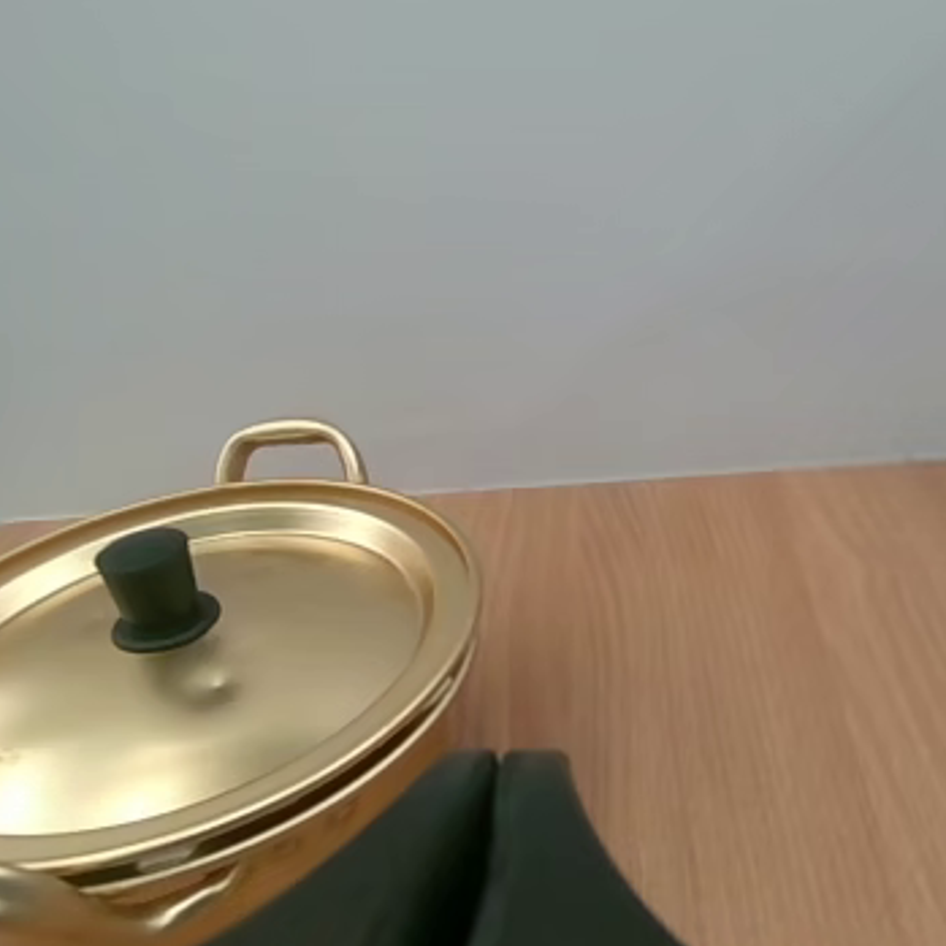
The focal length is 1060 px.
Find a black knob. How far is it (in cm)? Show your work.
Position in the image: (145, 565)
Opposite edges: (143, 533), (171, 646)
Span in pixels = √((171 - 143)² + (646 - 533)²) = 116 px
Actual span ≈ 3.0 cm
Depth = focal length · actual span / span in pixels = 1060 · 3.0 / 116 = 27.4 cm
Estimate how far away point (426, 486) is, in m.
0.51
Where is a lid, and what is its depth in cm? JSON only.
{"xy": [150, 679], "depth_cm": 26.2}
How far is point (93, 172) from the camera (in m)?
0.42
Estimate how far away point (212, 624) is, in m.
0.28
